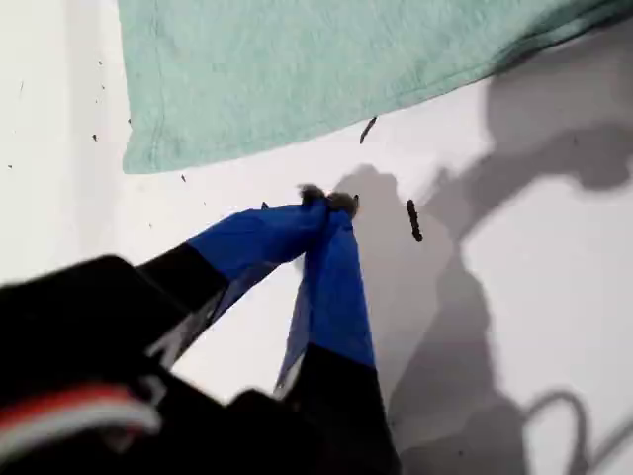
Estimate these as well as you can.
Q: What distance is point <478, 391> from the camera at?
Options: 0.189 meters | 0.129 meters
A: 0.189 meters
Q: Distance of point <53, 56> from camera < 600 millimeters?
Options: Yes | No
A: Yes
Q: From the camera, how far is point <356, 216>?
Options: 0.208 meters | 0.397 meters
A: 0.208 meters
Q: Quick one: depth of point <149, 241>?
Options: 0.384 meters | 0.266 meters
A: 0.266 meters
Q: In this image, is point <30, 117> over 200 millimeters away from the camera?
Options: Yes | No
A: Yes
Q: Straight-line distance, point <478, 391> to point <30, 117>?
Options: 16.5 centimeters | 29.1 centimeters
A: 29.1 centimeters
